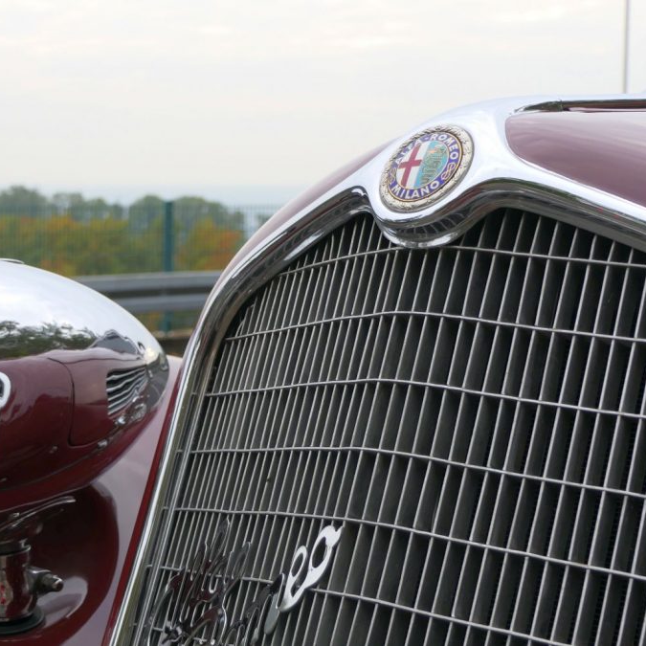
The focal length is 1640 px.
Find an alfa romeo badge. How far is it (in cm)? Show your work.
Location: (426, 167)
Edges: (385, 202), (467, 132)
Span in pixels = √((467 - 385)² + (202 - 132)²) = 108 px
Real span ≈ 7.0 cm
Depth = focal length × real span / span in pixels = 1640 × 7.0 / 108 = 106.3 cm
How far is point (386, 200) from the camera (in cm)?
107.2
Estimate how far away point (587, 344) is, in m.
0.968
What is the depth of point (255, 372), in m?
1.187
